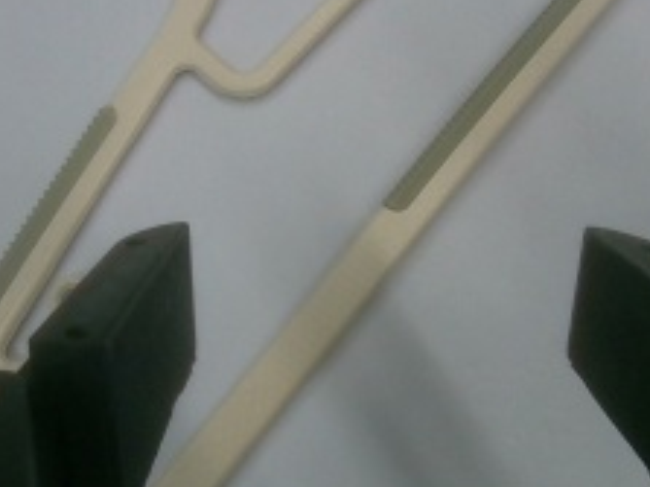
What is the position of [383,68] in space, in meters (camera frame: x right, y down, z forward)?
(0.016, -0.048, 0.174)

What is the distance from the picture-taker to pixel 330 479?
151mm

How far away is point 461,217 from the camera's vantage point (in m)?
0.165

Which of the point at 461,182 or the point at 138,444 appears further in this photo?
the point at 461,182

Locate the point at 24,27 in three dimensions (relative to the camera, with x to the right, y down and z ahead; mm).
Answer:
(-83, -60, 173)

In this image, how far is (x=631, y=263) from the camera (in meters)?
0.085

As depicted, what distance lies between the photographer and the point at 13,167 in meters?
0.164

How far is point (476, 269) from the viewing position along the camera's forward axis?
163 mm

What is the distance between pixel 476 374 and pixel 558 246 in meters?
0.040

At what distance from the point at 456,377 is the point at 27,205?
4.58 inches

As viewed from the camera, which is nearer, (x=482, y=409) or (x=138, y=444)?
(x=138, y=444)

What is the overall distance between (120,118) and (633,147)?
5.45 inches

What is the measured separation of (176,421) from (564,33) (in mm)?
147

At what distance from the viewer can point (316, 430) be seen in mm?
153

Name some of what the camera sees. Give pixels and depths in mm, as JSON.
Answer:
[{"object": "ribbed grey strips", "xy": [526, 53], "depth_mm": 175}]

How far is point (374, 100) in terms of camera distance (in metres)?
0.172

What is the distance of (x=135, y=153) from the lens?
166 mm

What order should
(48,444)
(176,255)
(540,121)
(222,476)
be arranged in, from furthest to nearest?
(540,121), (222,476), (176,255), (48,444)
